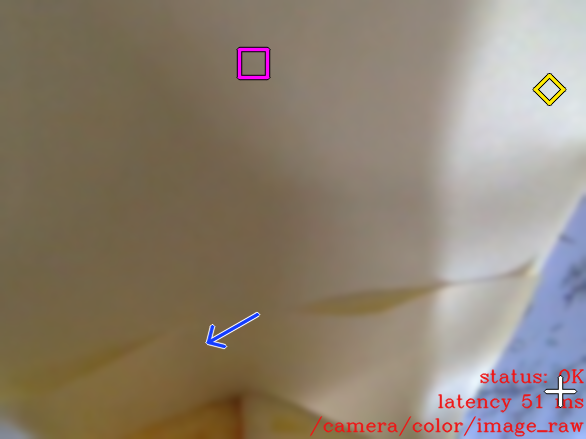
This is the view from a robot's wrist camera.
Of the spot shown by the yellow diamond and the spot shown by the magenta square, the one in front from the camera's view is the spot shown by the magenta square.
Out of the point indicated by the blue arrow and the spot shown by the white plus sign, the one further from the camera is the spot shown by the white plus sign.
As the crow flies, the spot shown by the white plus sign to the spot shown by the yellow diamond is 9.5cm.
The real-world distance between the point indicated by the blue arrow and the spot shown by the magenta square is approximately 3.8cm.
